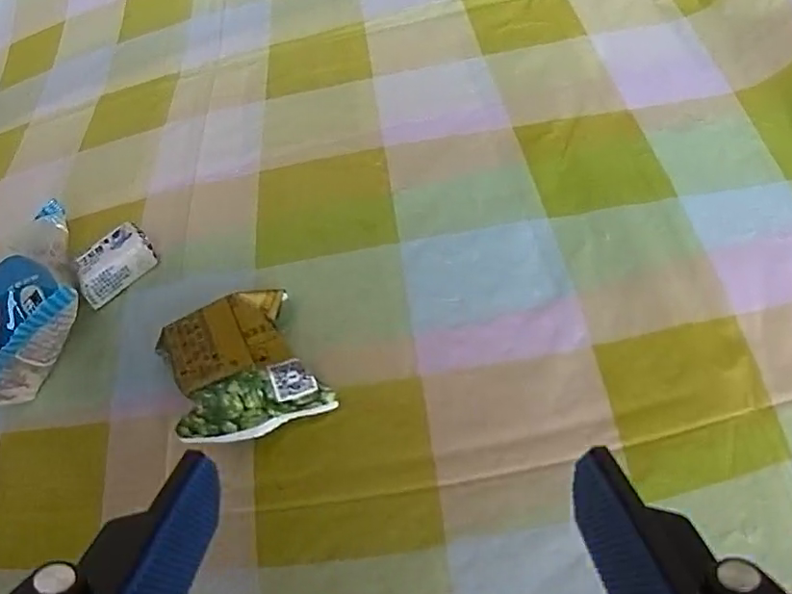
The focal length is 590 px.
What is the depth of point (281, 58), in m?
0.304
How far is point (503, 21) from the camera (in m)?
0.285
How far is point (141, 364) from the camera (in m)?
0.205
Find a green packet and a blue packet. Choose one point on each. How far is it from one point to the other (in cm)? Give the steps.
Green packet: at (237, 372), depth: about 17.2 cm
Blue packet: at (2, 337), depth: about 17.4 cm
Difference across the image: about 9.1 cm
Depth difference = 17.4 - 17.2 = 0.2 cm
Straight-line distance = sqrt(difference across the image^2 + depth difference^2) = sqrt(9.1^2 + 0.2^2) = 9.1 cm
